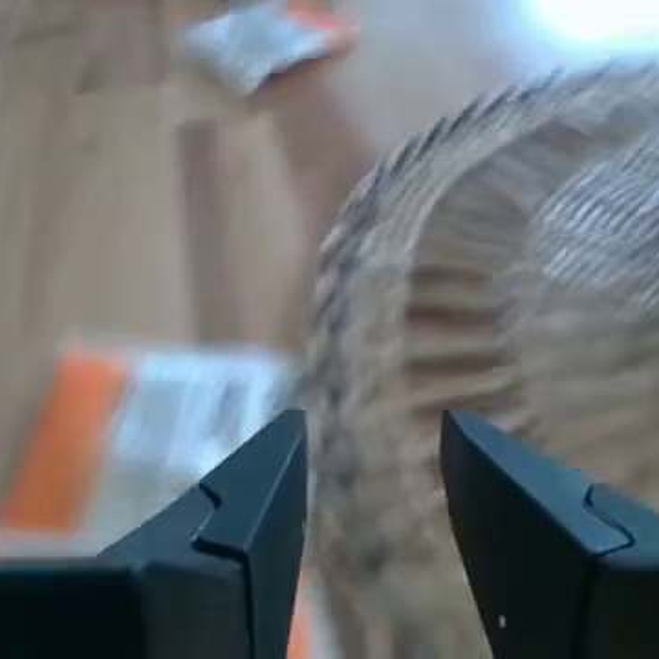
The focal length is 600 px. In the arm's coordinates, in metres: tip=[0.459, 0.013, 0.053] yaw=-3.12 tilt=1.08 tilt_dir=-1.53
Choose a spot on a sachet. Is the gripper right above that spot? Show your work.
Sachet: pixel (134, 442)
Where the gripper would land: (377, 546)
Error right in the picture ~ -0.067 m
Error up in the picture ~ 0.029 m
Picture right, in the arm's axes = (cos(yaw), sin(yaw)) = (cos(-3.12), sin(-3.12)) = (-1.000, -0.022)
Picture up, in the arm's axes = (-sin(yaw), cos(yaw)) = (0.022, -1.000)
Move = error right * picture right + error up * picture up = -0.067 * (-1.000, -0.022) + 0.029 * (0.022, -1.000) = (0.068, -0.028) m
New position = tip + move = (0.459, 0.013) + (0.068, -0.028) = (0.527, -0.015) m
Length of the move = sqrt(0.068**2 + (-0.028)**2) = 0.074 m
Lined up (within 0.02 m)? 0.074 >= 0.02, so no
